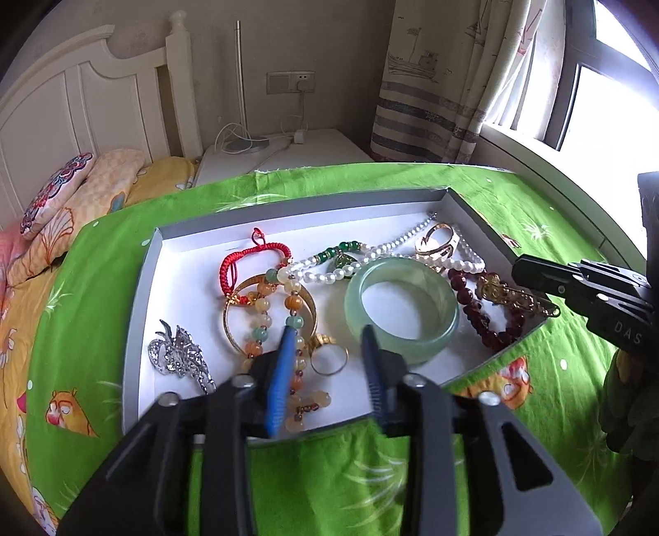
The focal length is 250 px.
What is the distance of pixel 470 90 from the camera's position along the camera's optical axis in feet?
1.332

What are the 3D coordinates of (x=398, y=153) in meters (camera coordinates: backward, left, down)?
(-0.688, -0.212, -0.354)

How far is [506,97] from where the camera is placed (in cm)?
42.2

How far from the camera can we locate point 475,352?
0.149 meters

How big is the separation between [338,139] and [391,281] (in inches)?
30.82

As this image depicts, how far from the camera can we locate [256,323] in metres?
0.158

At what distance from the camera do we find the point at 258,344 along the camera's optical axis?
13.9cm

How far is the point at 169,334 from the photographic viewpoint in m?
0.126

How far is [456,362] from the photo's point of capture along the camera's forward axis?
5.70 inches

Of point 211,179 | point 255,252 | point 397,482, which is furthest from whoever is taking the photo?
point 211,179

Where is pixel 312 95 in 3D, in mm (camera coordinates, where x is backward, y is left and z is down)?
(-784, 58, -659)

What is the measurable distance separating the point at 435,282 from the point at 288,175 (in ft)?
0.707

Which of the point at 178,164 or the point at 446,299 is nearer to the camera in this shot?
the point at 446,299

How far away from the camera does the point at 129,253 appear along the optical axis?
199mm

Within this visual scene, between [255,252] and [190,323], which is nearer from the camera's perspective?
[190,323]

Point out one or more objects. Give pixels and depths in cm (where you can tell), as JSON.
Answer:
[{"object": "pale green jade bangle", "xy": [402, 307]}, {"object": "silver brooch", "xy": [179, 355], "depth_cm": 12.6}, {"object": "multicoloured bead strand", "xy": [297, 351]}, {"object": "dark red bead bracelet", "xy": [490, 318]}, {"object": "red cord bracelet", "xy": [247, 258]}, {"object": "gold bangle", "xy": [268, 313]}]

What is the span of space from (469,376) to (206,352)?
0.171 m

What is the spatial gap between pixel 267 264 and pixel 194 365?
9.6 centimetres
